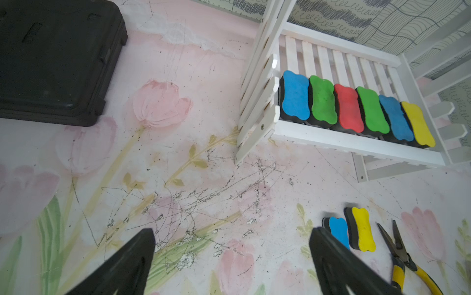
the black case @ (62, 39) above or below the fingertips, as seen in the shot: above
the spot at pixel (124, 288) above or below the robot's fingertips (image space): below
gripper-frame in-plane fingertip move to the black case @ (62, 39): 0.274 m to the left / 0.108 m up
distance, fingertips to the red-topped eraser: 0.212 m
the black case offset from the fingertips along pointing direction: 0.247 m
